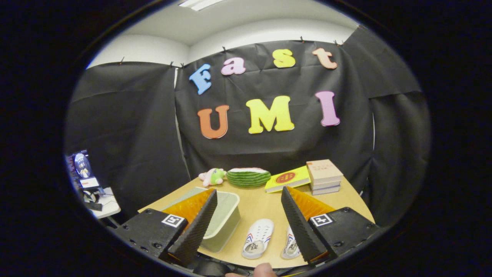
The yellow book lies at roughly 664 mm from the camera.
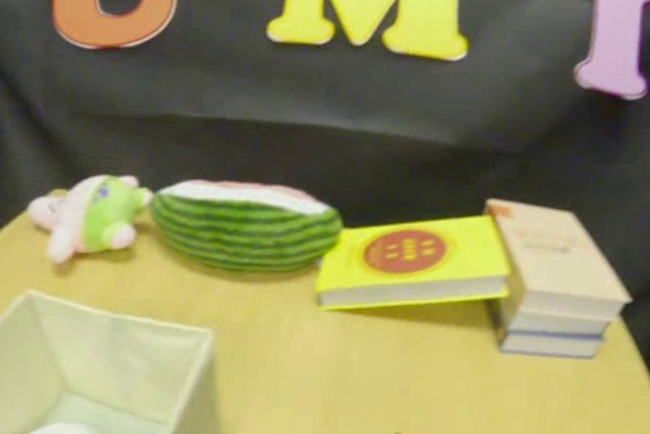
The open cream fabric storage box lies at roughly 361 mm from the camera.
